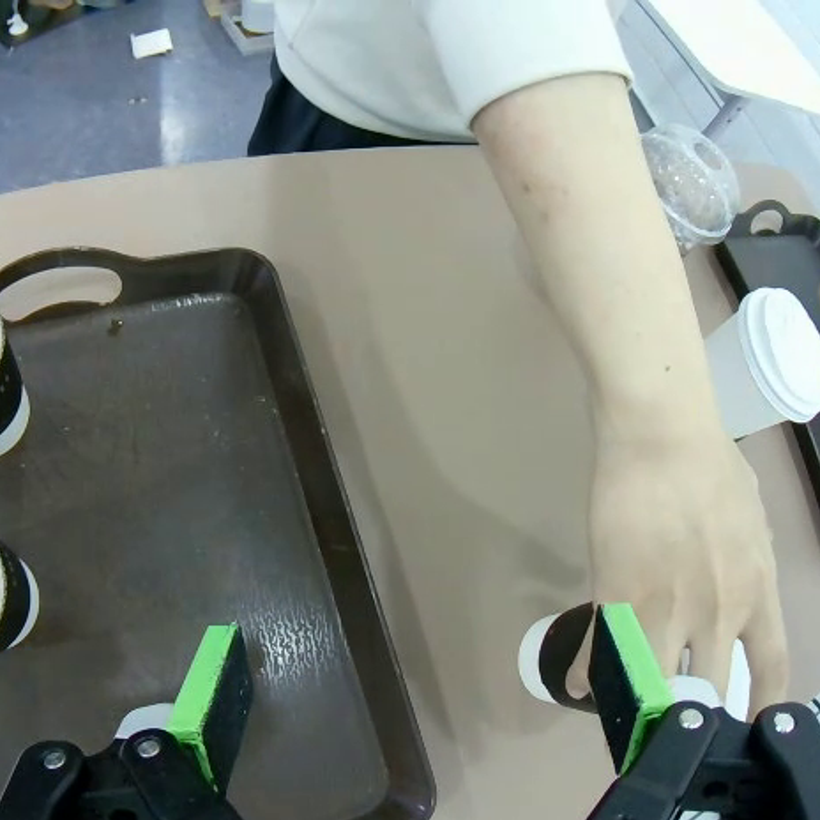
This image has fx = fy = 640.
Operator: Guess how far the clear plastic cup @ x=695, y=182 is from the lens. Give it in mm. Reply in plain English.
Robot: About 350 millimeters from the camera.
